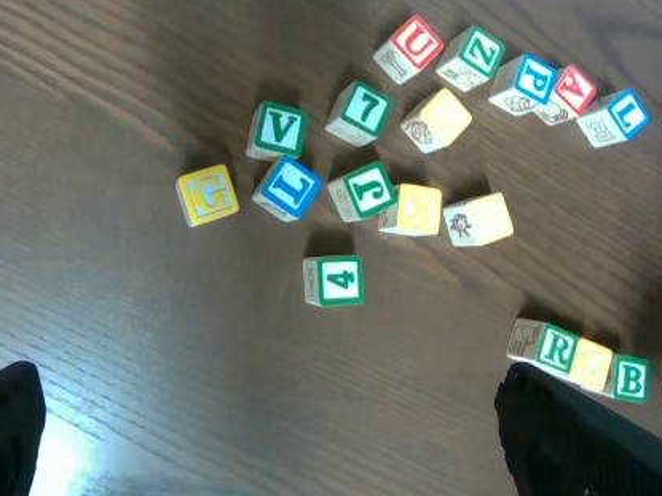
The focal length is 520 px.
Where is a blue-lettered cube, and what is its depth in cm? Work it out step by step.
Location: (286, 193)
Endpoints: (273, 212), (304, 166)
Span in the image = √((304 − 273)² + (212 − 166)²) = 55 px
Physical span ≈ 3.5 cm
Distance = focal length × physical span / span in the image = 520 × 3.5 / 55 = 33.1 cm
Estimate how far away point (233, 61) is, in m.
0.35
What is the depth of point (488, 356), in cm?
37.7
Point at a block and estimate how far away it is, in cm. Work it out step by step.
Location: (208, 200)
Endpoints: (180, 204), (231, 187)
Span in the image = √((231 − 180)² + (204 − 187)²) = 54 px
Physical span ≈ 3.2 cm
Distance = focal length × physical span / span in the image = 520 × 3.2 / 54 = 30.8 cm
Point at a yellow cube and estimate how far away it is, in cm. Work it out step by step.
Location: (410, 217)
Endpoints: (388, 207), (439, 213)
Span in the image = √((439 − 388)² + (213 − 207)²) = 51 px
Physical span ≈ 3.5 cm
Distance = focal length × physical span / span in the image = 520 × 3.5 / 51 = 35.7 cm
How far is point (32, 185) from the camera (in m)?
0.32
